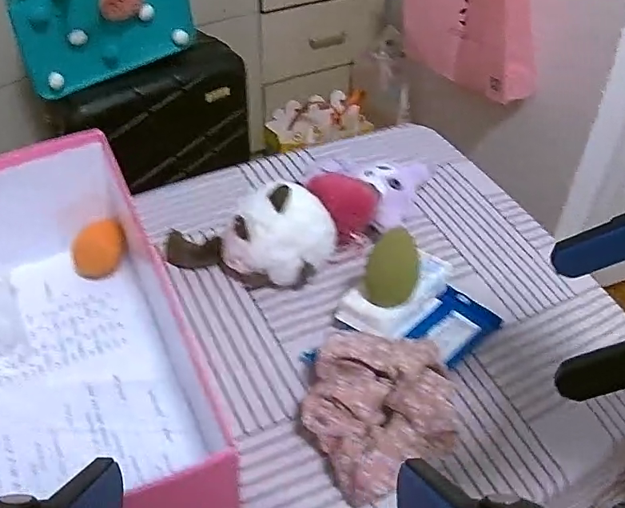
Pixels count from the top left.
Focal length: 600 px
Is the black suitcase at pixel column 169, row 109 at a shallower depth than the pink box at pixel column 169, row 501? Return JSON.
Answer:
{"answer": false}
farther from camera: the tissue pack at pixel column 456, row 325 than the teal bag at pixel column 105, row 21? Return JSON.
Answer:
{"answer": false}
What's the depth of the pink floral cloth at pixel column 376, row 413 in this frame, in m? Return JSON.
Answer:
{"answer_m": 0.344}
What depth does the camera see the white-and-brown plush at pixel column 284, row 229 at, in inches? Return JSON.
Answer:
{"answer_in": 16.7}
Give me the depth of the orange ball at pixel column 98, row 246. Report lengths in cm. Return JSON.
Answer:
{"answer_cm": 44.4}
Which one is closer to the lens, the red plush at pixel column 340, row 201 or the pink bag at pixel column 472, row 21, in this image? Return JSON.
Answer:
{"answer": "red plush"}
